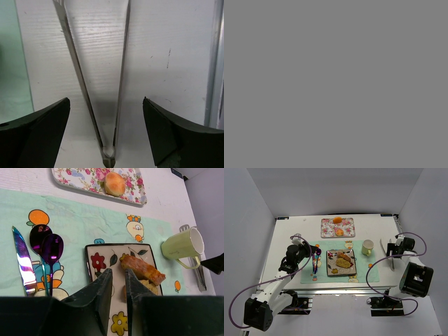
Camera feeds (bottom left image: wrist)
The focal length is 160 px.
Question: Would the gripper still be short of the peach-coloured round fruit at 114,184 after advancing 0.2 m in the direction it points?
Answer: yes

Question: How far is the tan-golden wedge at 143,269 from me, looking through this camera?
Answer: 0.363 m

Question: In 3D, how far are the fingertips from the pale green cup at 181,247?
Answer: 0.350 m

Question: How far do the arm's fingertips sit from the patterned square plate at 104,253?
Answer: 0.209 m

